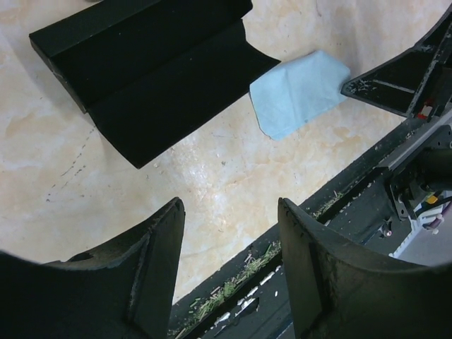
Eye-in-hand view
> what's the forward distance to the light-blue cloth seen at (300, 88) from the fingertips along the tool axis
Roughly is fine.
~18 cm
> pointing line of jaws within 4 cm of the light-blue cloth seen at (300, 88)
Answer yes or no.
no
